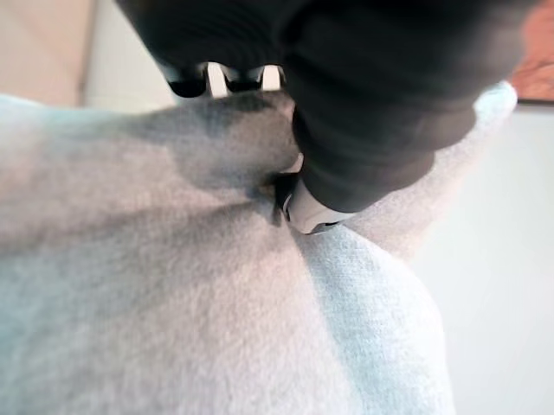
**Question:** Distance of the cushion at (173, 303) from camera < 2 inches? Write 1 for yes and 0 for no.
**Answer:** 0

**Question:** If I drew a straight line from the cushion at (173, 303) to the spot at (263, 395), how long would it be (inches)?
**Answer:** 1.8

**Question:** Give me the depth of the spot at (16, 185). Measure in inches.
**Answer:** 3.9

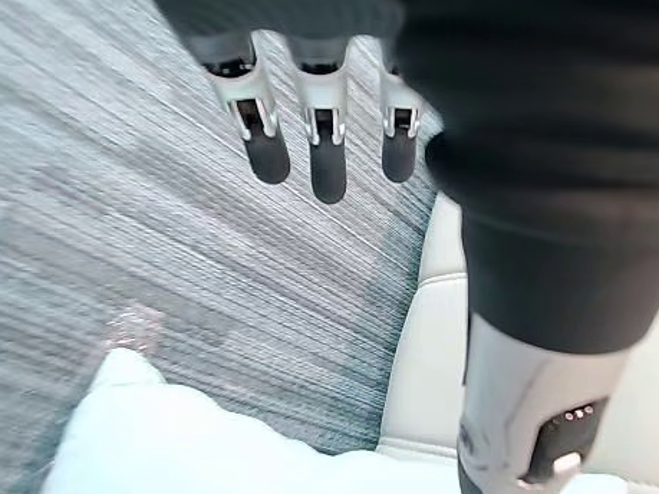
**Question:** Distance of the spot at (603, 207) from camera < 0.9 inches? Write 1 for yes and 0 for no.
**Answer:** 0

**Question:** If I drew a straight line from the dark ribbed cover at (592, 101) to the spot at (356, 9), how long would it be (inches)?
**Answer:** 1.4

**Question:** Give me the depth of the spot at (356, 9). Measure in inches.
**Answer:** 2.6

